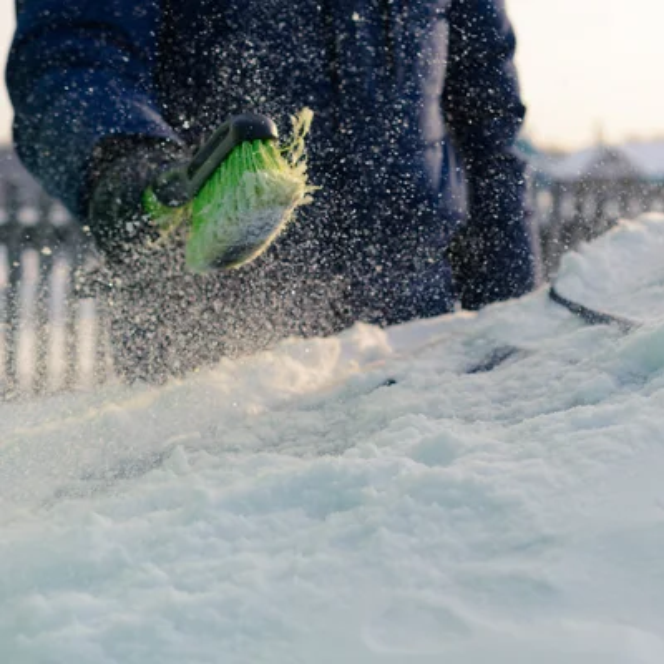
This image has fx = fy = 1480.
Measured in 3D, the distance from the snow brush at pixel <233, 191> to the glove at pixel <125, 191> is 0.18m.
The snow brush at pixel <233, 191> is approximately 0.10m in width.
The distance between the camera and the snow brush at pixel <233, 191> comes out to 1.26m.
